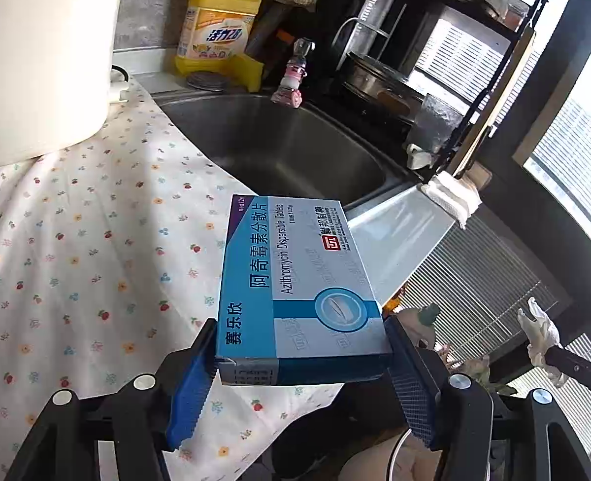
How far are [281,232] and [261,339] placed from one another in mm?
57

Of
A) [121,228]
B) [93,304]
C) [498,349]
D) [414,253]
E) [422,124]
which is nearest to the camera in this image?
[93,304]

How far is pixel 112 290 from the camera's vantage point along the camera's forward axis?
18.6 cm

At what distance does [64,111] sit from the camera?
22.5 centimetres

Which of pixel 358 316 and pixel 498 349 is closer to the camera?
pixel 358 316

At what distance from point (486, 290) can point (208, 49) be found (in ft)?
2.848

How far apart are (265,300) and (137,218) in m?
0.169

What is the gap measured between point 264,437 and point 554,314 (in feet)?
2.638

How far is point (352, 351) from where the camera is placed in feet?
0.318

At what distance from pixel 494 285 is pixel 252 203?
768mm

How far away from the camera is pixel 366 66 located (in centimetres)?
48.2

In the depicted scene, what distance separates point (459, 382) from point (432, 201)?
44.2 cm

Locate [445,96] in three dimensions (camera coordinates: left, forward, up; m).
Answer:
(-0.375, 0.633, 0.362)

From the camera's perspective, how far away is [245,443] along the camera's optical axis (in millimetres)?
152

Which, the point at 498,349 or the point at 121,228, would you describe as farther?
the point at 498,349

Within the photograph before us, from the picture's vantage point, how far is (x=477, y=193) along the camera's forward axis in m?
0.574

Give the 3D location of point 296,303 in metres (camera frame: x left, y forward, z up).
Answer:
(0.000, 0.111, -0.023)

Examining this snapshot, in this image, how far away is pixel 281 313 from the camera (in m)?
0.107

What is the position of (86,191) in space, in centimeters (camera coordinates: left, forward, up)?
(19.9, 23.6, 4.7)

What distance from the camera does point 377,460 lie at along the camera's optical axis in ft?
1.393

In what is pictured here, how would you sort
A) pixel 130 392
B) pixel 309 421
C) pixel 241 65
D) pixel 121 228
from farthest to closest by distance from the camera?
pixel 309 421, pixel 241 65, pixel 121 228, pixel 130 392

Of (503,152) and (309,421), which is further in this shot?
(309,421)

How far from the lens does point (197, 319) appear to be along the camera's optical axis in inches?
7.39
